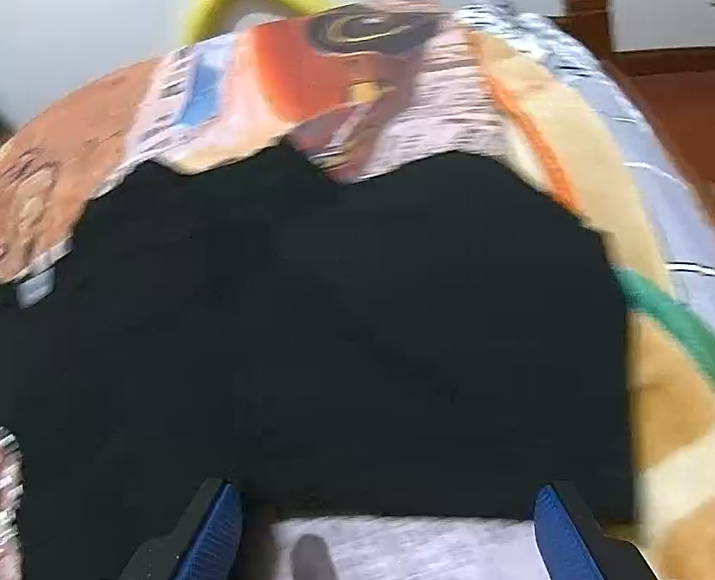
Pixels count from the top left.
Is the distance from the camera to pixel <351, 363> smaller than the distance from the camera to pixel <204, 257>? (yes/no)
yes
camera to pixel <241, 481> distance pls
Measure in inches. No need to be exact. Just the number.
6
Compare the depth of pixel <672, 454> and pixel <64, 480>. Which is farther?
pixel <64, 480>
